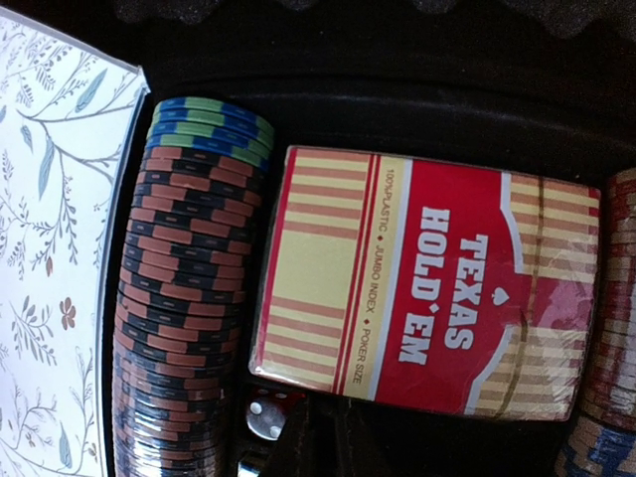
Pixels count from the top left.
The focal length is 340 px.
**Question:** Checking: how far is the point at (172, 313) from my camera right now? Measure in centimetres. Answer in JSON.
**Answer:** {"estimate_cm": 7.8}

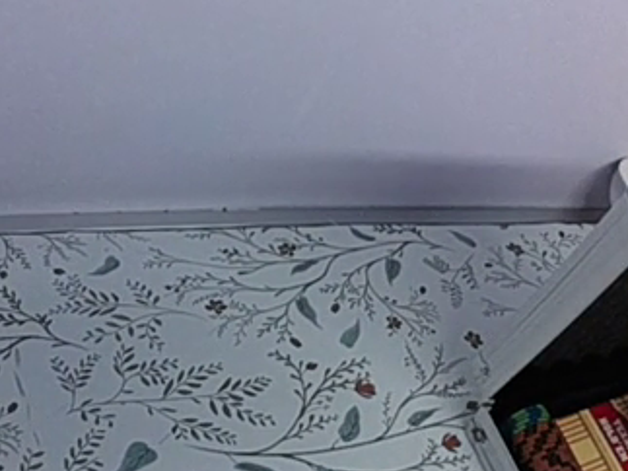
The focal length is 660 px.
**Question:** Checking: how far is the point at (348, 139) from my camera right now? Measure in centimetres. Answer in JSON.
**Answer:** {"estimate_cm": 58.8}

